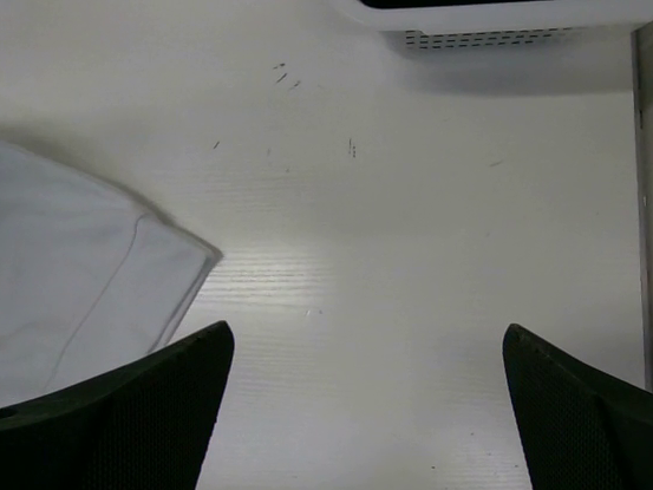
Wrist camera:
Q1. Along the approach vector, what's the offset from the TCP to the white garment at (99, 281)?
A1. 16.5 cm

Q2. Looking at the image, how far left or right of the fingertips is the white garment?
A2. Left 24.0 cm

